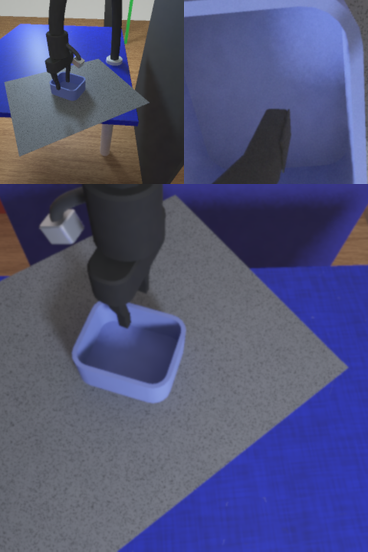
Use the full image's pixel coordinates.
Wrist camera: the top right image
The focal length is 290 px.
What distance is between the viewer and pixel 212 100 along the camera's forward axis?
0.194m

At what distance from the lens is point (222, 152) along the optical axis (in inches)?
8.32

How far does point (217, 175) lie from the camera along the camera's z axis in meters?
0.210

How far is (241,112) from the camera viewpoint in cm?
19.5

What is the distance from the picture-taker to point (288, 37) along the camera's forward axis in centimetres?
16.9

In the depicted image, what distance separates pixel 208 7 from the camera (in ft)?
0.390

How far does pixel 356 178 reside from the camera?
14.5 cm

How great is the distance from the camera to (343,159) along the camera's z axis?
0.196m

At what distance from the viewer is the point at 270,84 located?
18.3 centimetres
